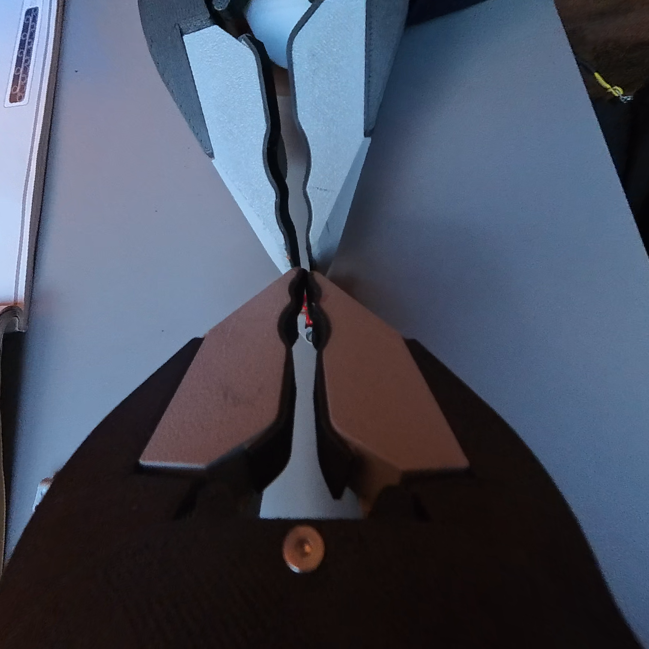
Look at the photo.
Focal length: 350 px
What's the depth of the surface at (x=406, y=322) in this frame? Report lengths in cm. 17.4 centimetres.
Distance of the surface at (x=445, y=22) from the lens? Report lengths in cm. 20.6 centimetres.
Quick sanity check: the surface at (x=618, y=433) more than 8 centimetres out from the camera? Yes.
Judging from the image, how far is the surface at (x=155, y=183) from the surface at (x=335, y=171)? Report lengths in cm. 13.2 centimetres.
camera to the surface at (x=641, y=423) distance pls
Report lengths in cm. 15.9 centimetres.
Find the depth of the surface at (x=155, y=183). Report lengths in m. 0.200 metres.
